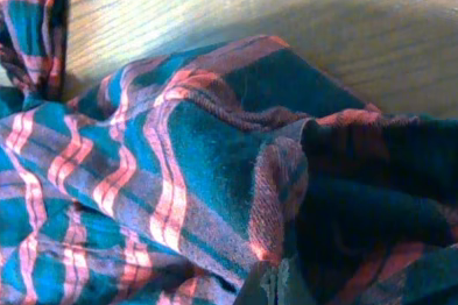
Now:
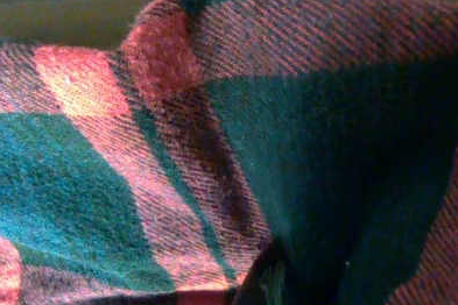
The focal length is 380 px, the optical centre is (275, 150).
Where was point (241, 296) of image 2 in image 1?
on the gripper
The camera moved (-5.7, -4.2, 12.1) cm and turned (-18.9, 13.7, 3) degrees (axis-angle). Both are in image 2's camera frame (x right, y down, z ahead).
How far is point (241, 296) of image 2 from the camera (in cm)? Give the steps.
Match in image 1: it moves with the camera, so can't triangulate
Depth ≈ 7.2 cm
